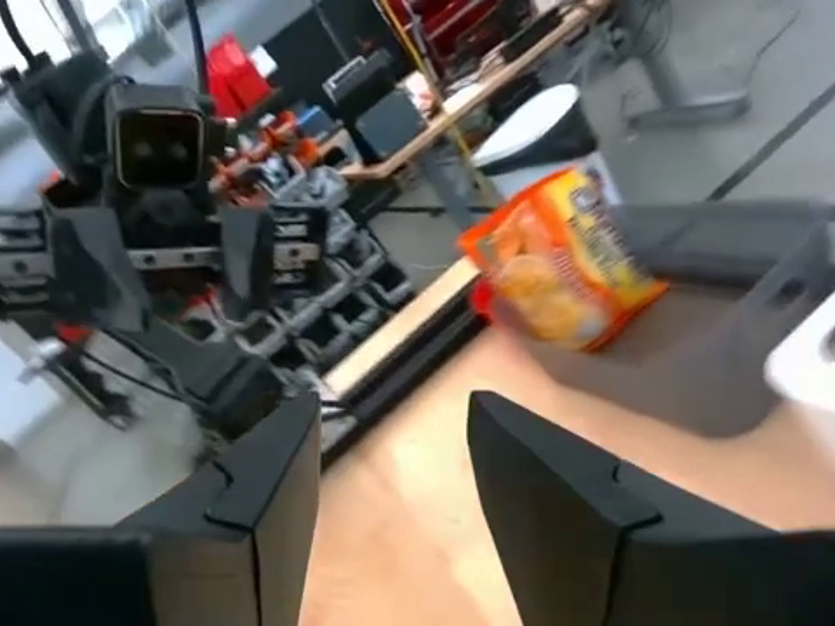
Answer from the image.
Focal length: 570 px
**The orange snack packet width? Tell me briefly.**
My estimate is 10 cm.

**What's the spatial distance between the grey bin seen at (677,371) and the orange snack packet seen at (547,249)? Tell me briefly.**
That's roughly 15 cm.

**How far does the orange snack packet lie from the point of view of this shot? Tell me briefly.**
Maybe 44 cm.

